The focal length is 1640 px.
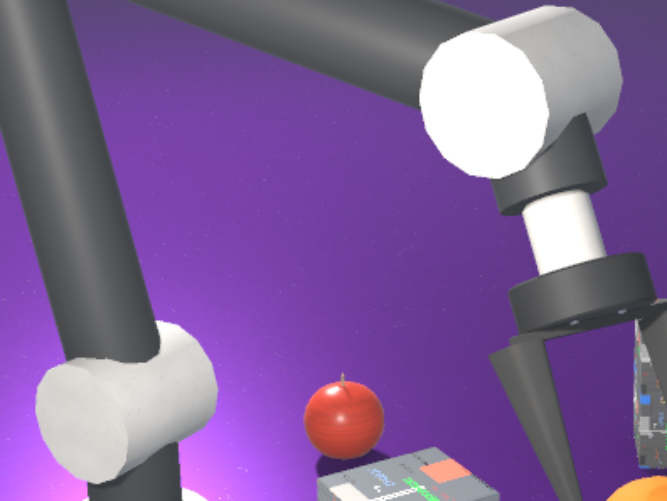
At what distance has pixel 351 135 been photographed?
93.70 inches

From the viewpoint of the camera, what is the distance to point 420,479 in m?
0.872

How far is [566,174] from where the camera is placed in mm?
950

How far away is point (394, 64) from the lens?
98.8 cm

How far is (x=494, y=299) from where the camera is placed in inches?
67.44
